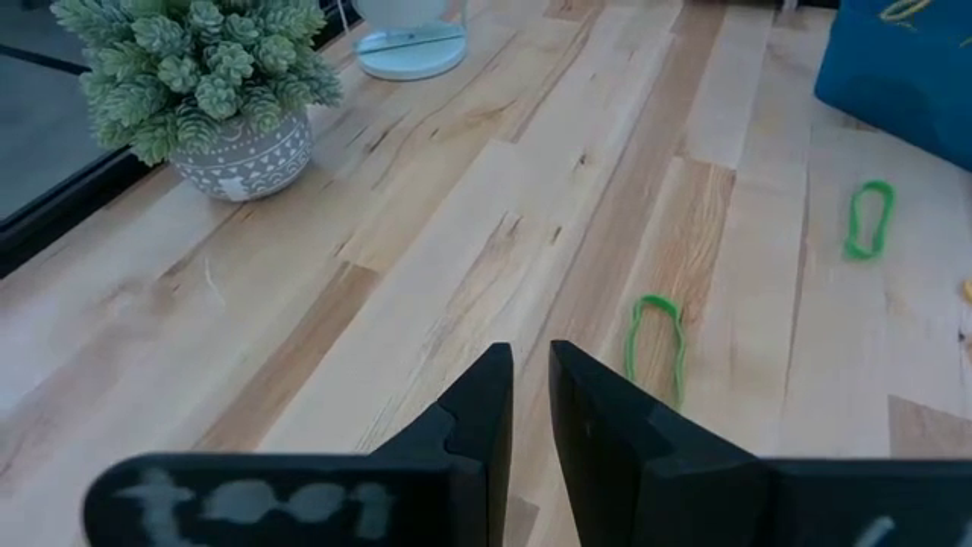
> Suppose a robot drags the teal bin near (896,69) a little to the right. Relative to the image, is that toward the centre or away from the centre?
Away from the centre
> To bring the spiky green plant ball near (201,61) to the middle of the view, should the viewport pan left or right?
Left
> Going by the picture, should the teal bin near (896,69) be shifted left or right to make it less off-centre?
Left
